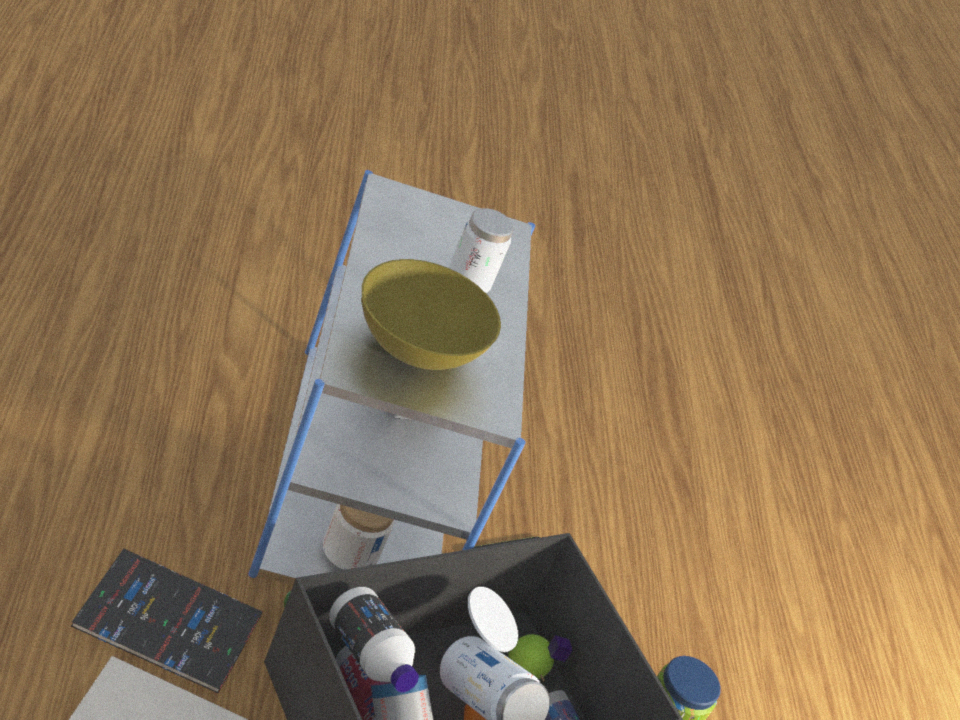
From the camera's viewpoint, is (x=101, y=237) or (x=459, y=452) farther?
(x=101, y=237)

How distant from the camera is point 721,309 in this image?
8.765 feet

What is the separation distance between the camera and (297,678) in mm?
1608

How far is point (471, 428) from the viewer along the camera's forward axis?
1607mm

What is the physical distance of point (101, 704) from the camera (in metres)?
1.54

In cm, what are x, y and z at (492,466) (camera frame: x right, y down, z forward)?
(2.0, 16.7, 210.7)

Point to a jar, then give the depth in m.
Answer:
(690, 687), 1.762 m

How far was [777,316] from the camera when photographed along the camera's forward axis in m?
2.72

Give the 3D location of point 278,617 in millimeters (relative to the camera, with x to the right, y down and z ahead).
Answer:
(-264, 337, 1754)

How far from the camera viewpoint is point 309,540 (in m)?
1.85

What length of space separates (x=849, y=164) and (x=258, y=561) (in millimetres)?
2160

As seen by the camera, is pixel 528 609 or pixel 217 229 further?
pixel 217 229

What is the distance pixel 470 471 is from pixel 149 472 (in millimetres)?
451

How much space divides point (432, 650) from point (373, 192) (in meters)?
0.64

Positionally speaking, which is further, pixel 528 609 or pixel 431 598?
pixel 528 609

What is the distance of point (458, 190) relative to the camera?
267.8cm

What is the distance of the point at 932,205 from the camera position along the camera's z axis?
3.36m

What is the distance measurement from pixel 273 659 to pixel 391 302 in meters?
0.47
